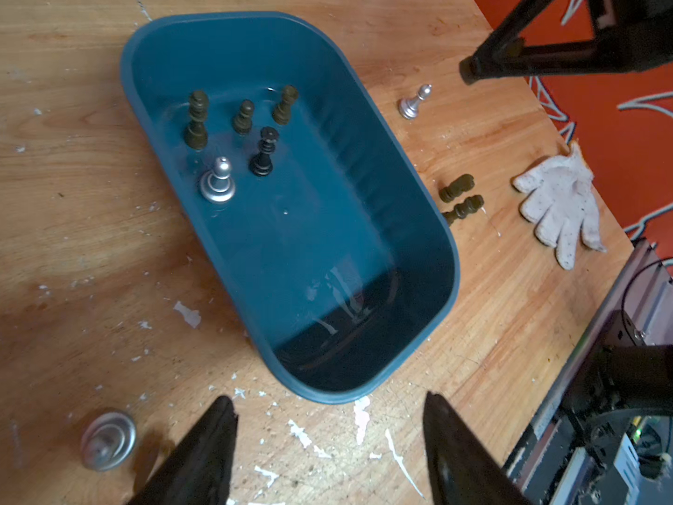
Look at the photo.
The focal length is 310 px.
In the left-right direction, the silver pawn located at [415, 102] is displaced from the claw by 0.104 m right.
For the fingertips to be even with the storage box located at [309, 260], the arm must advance 0.154 m.
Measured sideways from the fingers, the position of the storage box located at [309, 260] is 0.013 m left.
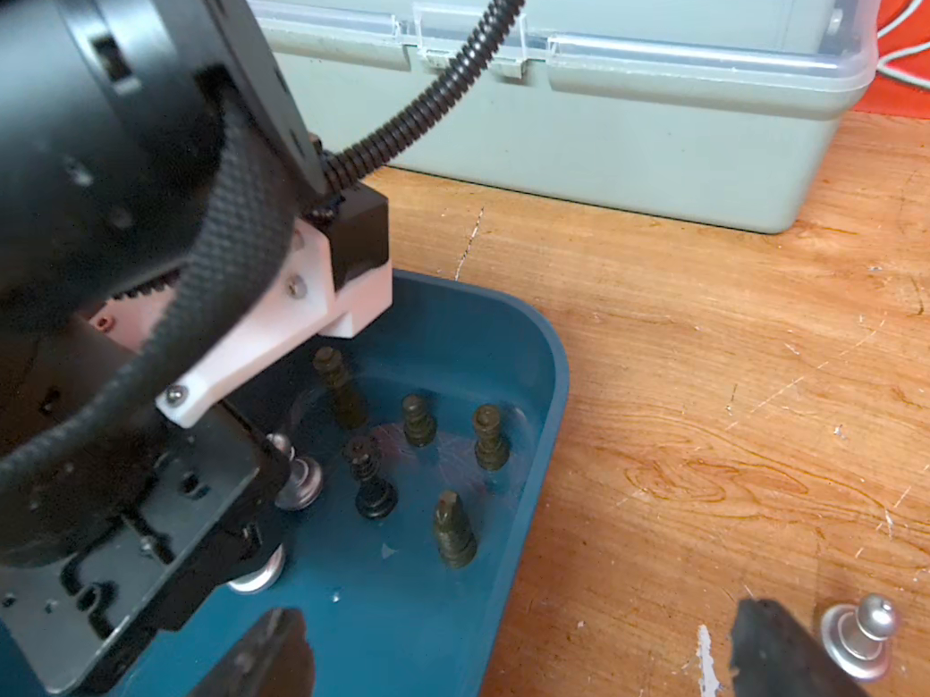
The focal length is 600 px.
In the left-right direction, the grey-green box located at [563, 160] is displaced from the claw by 0.026 m right.
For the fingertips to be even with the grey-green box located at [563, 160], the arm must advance 0.329 m.
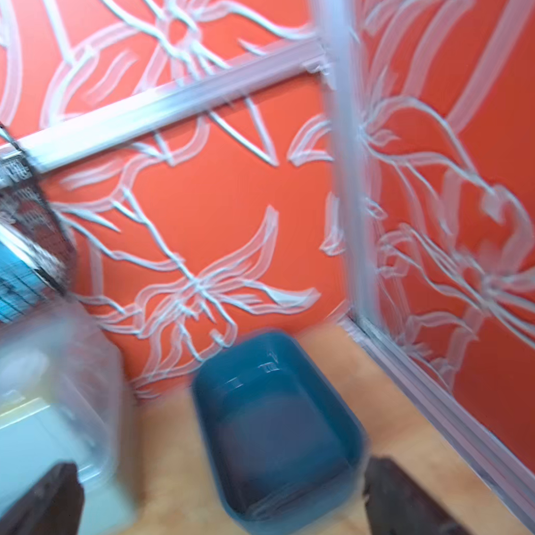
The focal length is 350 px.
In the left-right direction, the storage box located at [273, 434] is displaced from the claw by 0.064 m right.
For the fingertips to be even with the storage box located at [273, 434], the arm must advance 0.263 m.
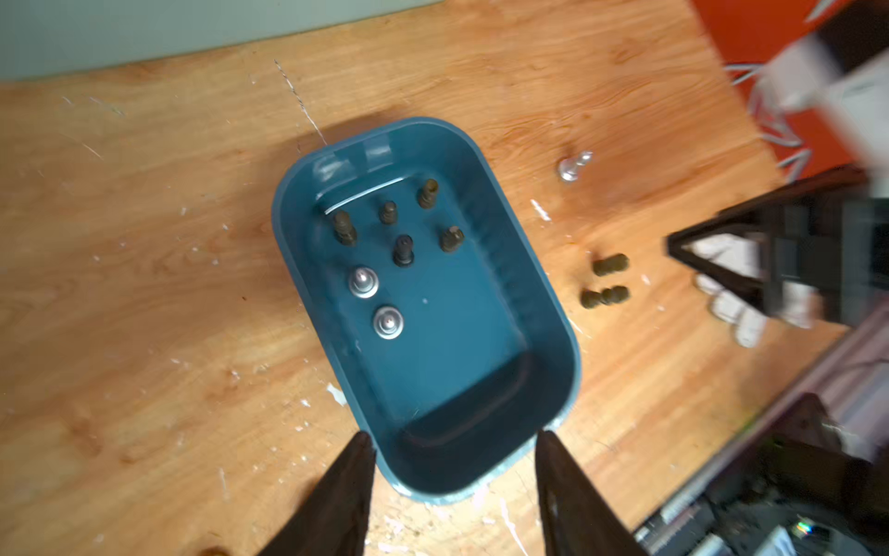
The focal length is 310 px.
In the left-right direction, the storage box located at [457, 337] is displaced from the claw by 0.007 m right.
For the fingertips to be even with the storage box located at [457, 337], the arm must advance 0.166 m.
